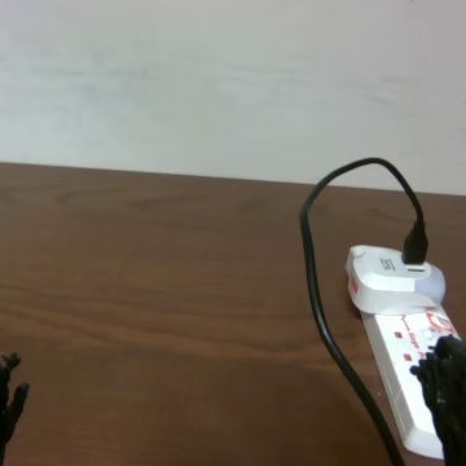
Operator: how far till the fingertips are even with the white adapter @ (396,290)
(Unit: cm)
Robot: 19.9 cm.
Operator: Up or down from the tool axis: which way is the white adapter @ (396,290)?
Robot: Down.
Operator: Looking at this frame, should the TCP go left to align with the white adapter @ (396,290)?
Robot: Nope.
